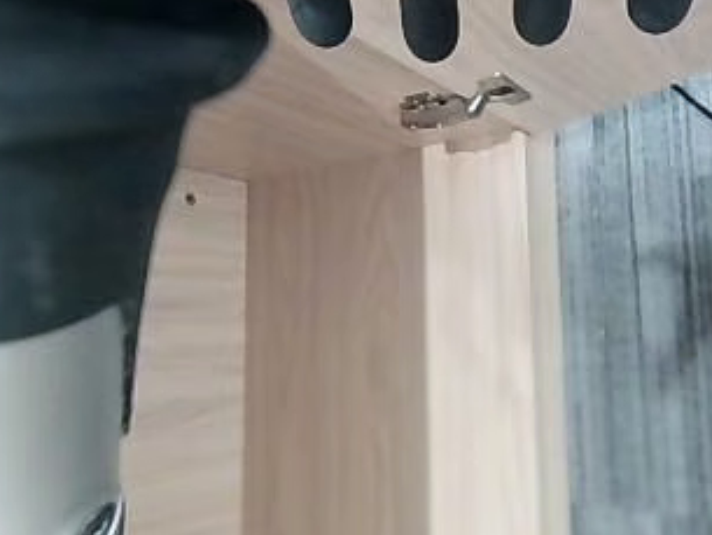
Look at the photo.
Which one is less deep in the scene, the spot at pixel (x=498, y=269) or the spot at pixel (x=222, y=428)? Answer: spot at pixel (x=498, y=269)
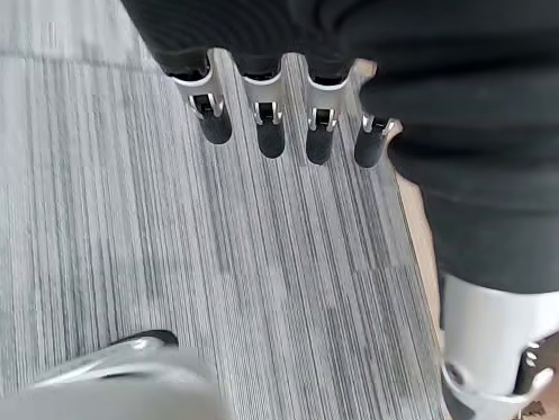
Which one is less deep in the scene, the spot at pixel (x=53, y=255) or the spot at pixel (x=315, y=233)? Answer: spot at pixel (x=53, y=255)
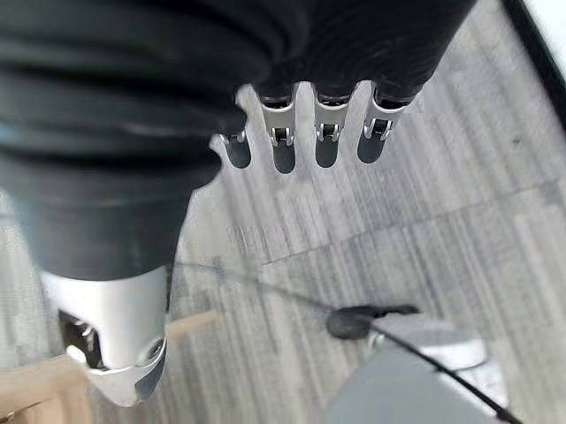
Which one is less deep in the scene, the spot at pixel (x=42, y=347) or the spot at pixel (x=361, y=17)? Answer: spot at pixel (x=361, y=17)
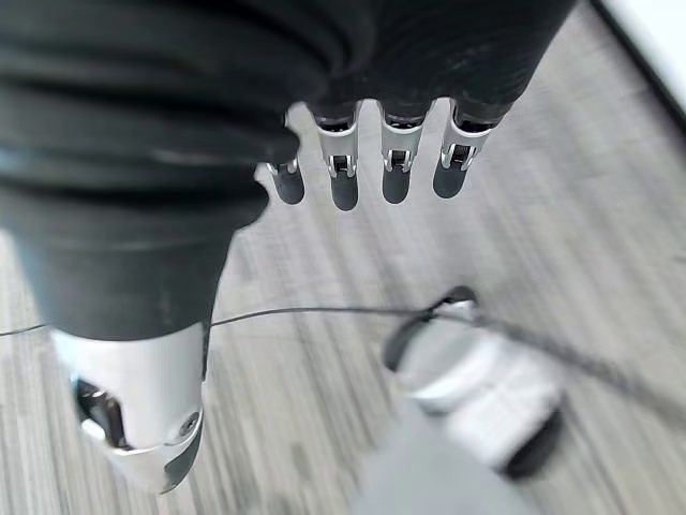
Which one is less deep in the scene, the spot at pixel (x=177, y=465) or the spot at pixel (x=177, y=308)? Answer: spot at pixel (x=177, y=308)
